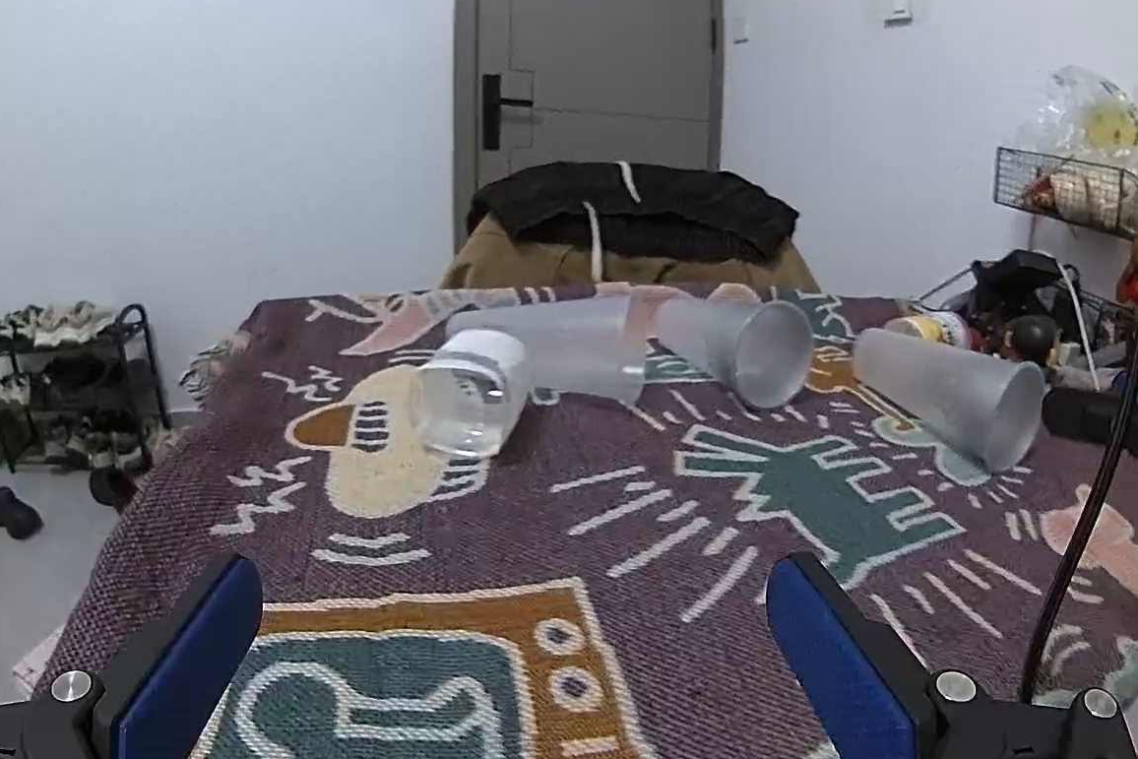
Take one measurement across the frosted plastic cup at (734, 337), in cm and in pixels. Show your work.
Real size ≈ 6.9 cm
Edge pixels: (731, 388), (737, 301)
Size in the image = √((737 − 731)² + (388 − 301)²) = 87 px
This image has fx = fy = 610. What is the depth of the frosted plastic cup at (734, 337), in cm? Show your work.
Depth = focal length × real size ÷ size in the image = 610 × 6.9 ÷ 87 = 48.4 cm
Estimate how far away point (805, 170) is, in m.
1.46
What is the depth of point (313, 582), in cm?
27.3
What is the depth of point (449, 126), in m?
1.72
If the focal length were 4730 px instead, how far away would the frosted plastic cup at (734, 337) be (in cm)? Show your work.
Depth = focal length × real size ÷ size in the image = 4730 × 6.9 ÷ 87 = 375.1 cm
